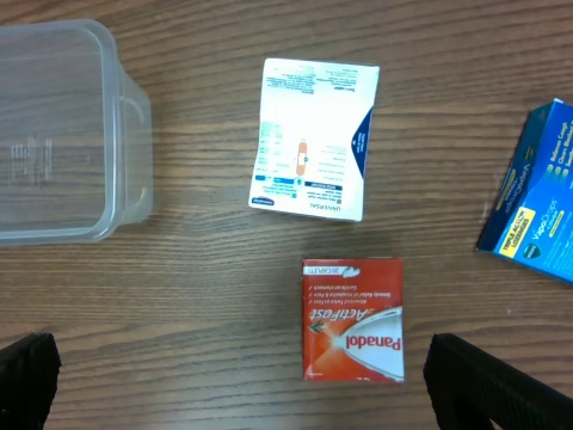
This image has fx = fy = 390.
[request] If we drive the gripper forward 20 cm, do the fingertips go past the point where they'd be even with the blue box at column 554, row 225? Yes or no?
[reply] yes
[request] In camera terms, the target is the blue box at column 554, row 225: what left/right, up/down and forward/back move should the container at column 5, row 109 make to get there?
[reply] 41.9 cm right, 10.0 cm down, 8.5 cm back
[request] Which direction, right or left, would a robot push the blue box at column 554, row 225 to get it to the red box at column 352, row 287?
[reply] left
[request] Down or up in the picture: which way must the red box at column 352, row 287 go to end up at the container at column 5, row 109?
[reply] up
